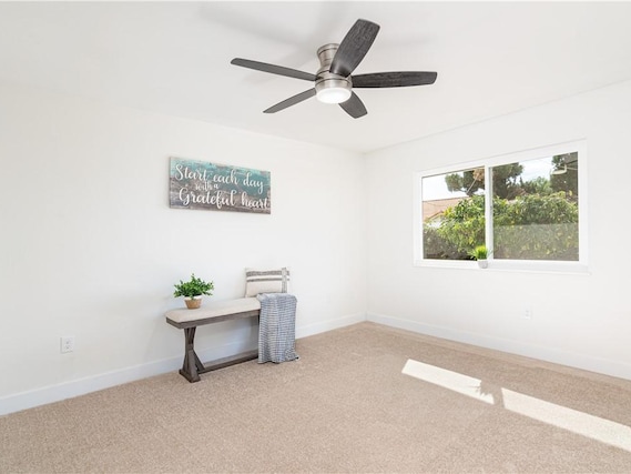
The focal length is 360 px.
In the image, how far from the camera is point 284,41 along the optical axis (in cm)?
224

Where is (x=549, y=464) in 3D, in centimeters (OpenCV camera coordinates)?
(121, 118, 183)

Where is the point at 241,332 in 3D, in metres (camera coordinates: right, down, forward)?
(-0.77, 1.00, 3.83)

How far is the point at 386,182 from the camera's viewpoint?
16.0ft

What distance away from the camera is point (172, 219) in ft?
11.4

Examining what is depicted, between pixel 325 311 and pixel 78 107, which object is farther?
pixel 325 311

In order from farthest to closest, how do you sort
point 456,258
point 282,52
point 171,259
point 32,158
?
1. point 456,258
2. point 171,259
3. point 32,158
4. point 282,52

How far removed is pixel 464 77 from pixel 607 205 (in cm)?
163

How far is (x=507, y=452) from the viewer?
6.39 ft

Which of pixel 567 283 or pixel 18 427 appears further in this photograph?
pixel 567 283

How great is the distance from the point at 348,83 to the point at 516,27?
1022mm

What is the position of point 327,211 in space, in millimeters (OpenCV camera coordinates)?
(167, -335, 4755)

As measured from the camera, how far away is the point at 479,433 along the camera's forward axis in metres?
2.15

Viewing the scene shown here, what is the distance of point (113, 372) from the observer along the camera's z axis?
312 cm

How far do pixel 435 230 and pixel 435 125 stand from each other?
1.25 metres

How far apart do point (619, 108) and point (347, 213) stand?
3.03 m

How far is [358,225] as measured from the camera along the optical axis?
5131 millimetres

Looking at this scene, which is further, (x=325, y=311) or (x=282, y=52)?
(x=325, y=311)

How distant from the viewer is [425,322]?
4.37 meters

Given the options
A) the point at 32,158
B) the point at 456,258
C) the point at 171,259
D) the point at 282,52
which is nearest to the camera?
the point at 282,52

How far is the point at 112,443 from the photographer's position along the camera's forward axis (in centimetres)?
220

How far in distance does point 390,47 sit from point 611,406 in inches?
111

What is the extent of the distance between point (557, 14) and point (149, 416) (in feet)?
11.6
